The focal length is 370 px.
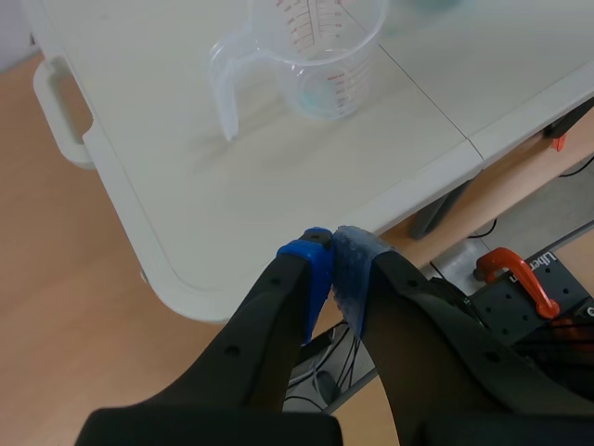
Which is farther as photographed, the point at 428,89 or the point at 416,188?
the point at 428,89

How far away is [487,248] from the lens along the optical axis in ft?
4.022

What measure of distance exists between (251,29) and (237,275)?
0.580 feet

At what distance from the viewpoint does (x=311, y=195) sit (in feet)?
0.971

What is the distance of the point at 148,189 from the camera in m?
0.313

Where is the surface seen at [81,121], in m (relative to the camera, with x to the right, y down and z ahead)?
(-0.219, -0.109, 0.361)

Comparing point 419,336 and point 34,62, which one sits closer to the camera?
point 419,336

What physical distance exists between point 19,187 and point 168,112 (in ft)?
1.441

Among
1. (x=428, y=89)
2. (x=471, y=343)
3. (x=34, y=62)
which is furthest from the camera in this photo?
(x=34, y=62)

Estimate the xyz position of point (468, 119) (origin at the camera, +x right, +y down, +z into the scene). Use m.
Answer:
(0.138, -0.091, 0.298)

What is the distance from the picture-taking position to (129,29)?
37.3 centimetres

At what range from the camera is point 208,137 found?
1.062 feet

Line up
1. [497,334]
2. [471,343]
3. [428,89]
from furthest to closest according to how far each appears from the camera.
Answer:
[497,334] → [428,89] → [471,343]

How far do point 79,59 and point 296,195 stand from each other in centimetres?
27.4

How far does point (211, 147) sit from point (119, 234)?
1.064 feet

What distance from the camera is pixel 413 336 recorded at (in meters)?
0.080

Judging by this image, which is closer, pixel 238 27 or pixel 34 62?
pixel 238 27

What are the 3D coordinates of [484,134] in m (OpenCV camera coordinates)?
(0.149, -0.078, 0.293)

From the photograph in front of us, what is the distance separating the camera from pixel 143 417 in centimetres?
4.6

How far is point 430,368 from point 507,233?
1.359 m

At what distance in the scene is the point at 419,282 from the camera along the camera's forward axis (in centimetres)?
9.0

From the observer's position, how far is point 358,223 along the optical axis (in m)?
0.284

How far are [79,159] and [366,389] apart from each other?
405 mm
